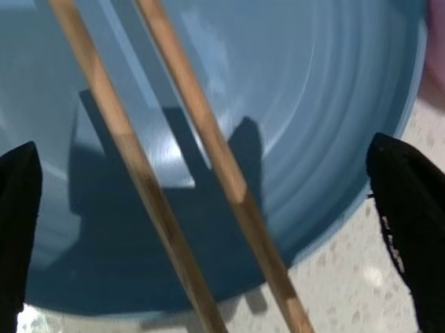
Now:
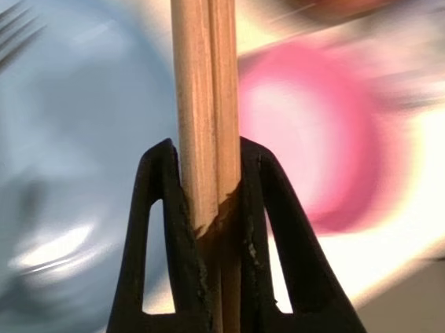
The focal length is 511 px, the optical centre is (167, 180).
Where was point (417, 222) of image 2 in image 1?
out of view
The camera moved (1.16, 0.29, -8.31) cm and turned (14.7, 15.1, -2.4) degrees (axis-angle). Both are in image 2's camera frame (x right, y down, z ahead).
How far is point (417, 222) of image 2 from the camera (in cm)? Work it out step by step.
Same point in image 1: out of view, so can't triangulate
Depth by eye ≈ 36.5 cm
